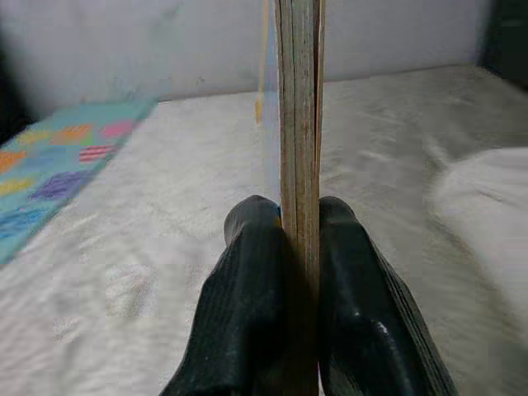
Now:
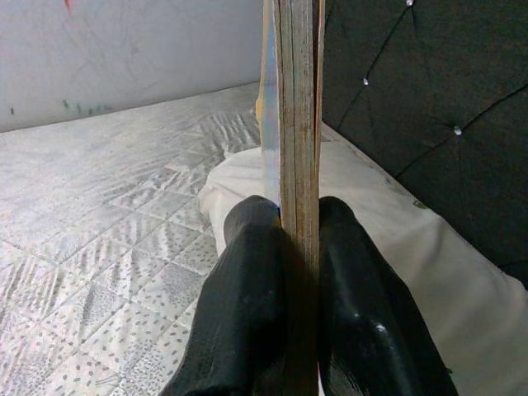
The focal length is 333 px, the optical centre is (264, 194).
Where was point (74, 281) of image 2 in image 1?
hidden
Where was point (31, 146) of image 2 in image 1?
[217, 113]
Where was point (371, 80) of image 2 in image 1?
out of view
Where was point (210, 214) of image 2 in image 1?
[462, 223]
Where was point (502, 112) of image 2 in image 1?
out of view
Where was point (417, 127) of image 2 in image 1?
out of view
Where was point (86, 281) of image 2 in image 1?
hidden
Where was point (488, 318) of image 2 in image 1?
out of view
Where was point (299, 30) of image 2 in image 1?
moved
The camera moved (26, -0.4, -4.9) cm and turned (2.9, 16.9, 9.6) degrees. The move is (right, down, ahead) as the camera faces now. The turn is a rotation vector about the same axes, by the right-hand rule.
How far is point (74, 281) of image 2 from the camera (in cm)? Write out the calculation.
In image 1: hidden, so can't triangulate
Depth ≈ 63.1 cm
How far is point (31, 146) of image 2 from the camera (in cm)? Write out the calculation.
In image 1: (217, 113)
Lens distortion: small
With the camera's turn undone = (217, 113) rotated by (-2.9, -16.9, -9.6) degrees = (98, 142)
Parallax in x = 98 − 31 = 67 px
Pixels from centre = 98 − 264 = -166 px
Depth = (focal length × move right − pixels from centre × move ahead) ÷ parallax = (333 × 26 − (-166) × (-4.9)) ÷ 67 = (8658 − 813.4) ÷ 67 = 7844.6 ÷ 67 = 117.1 cm
